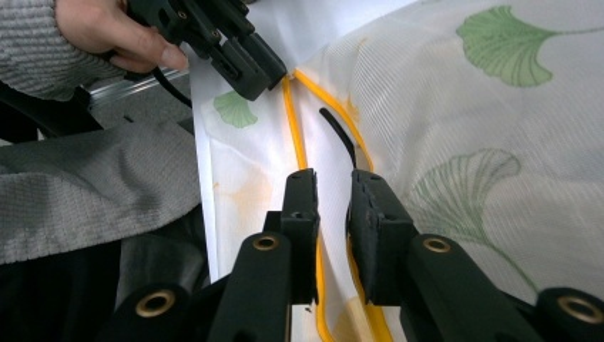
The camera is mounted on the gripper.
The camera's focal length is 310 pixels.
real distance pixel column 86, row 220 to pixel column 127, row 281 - 77 millimeters
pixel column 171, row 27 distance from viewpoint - 201 millimeters
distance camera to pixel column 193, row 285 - 361 millimeters
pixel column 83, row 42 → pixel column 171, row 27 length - 106 millimeters
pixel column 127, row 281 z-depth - 320 millimeters
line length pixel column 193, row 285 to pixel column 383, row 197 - 335 millimeters
